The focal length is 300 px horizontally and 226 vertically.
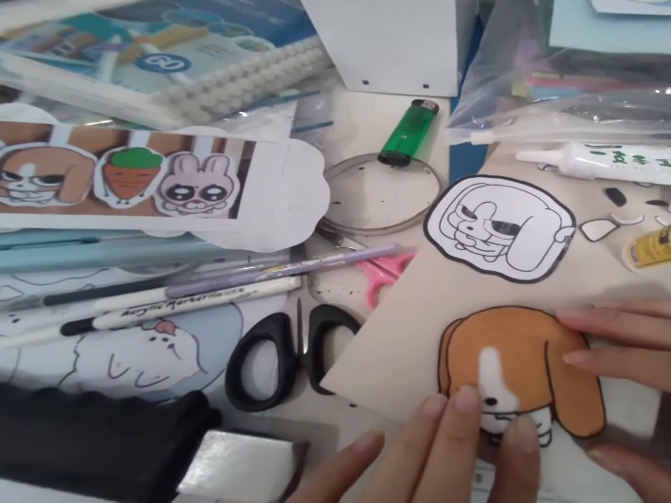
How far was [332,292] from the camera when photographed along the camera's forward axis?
0.626 feet

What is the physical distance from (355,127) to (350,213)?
0.097m

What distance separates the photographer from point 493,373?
121 mm

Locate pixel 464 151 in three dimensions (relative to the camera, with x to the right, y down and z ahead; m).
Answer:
(0.082, -0.092, 0.186)

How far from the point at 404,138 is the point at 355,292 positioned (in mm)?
136

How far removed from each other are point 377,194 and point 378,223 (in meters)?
0.028

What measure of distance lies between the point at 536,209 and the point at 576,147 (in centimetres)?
5.2

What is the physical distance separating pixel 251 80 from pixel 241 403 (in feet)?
0.777

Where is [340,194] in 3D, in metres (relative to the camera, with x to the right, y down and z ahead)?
(0.003, -0.051, 0.213)

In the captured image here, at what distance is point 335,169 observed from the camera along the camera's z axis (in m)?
0.221

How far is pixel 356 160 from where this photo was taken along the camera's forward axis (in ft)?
0.715

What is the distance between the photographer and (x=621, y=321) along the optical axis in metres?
0.094

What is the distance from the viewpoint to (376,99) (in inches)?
9.20

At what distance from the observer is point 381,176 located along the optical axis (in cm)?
21.0

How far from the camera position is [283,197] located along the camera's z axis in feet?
0.602

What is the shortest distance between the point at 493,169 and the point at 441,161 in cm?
5.2

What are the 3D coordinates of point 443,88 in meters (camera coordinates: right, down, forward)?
(0.075, -0.169, 0.205)

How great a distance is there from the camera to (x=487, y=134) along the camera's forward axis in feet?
0.426
